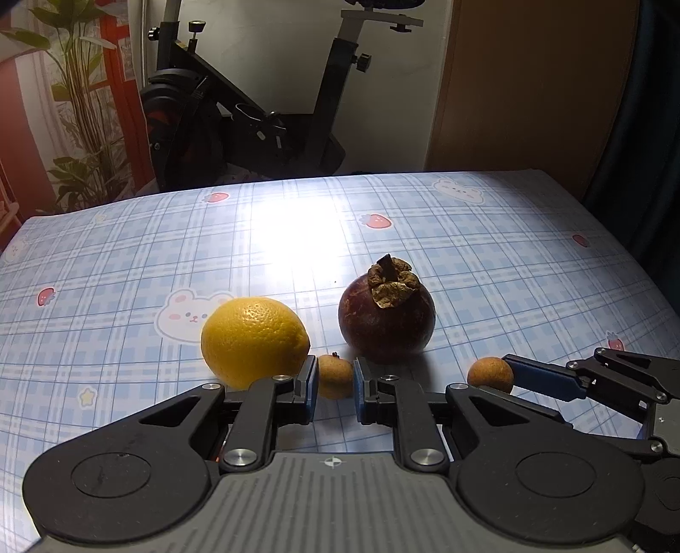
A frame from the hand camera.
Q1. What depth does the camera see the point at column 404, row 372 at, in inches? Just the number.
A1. 7.7

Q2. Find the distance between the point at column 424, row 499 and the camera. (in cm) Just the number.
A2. 4.8

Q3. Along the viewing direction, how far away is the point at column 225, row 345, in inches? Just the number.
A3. 6.1

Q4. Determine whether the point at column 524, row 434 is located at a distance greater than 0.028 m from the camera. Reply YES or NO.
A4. YES.

